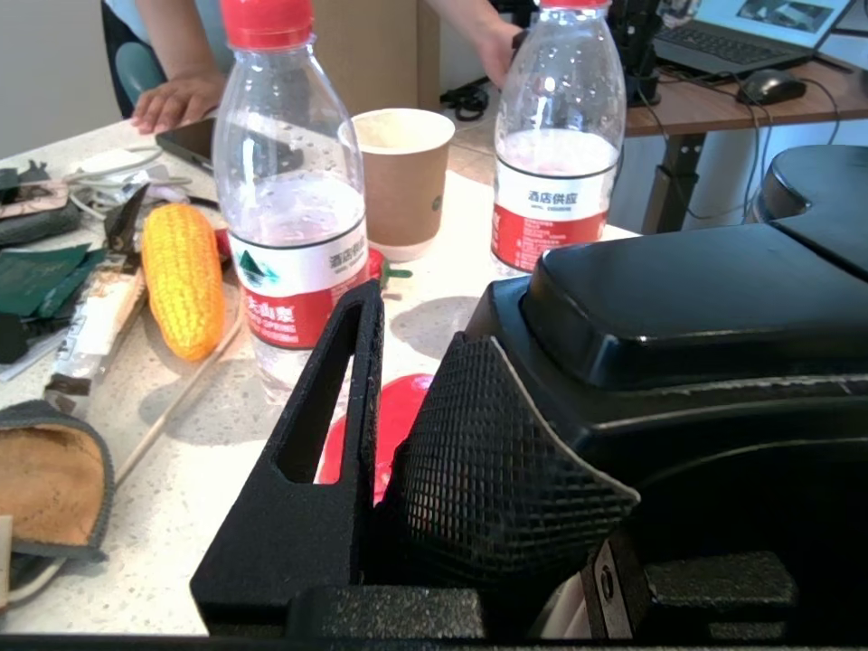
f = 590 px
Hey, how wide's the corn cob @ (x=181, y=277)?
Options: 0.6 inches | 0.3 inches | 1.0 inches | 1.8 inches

1.8 inches

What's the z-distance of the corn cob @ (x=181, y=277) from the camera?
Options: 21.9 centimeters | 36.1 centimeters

36.1 centimeters

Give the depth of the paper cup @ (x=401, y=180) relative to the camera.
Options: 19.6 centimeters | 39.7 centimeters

39.7 centimeters

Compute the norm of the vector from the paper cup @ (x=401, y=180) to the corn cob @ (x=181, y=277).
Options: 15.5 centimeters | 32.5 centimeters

15.5 centimeters

